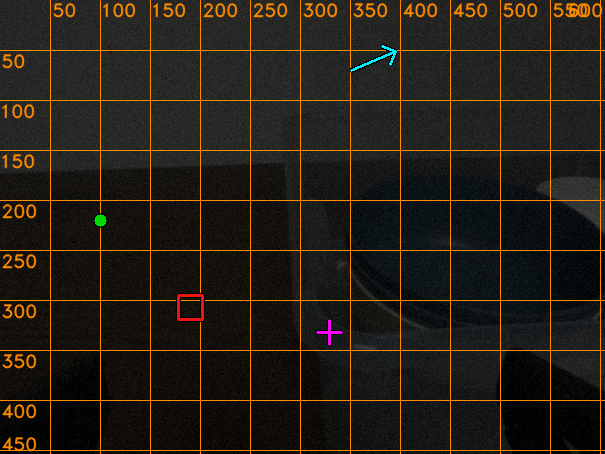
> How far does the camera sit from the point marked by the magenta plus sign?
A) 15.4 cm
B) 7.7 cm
A) 15.4 cm
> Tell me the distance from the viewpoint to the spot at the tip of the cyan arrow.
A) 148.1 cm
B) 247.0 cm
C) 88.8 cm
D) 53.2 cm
D) 53.2 cm
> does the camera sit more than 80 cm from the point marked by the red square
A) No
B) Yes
A) No
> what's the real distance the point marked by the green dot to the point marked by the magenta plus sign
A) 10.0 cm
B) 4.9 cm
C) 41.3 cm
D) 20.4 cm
C) 41.3 cm
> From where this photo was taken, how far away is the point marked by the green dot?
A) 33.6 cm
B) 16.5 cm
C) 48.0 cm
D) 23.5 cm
C) 48.0 cm
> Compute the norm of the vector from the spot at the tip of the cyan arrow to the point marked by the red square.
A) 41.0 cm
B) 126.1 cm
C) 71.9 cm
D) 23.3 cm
A) 41.0 cm
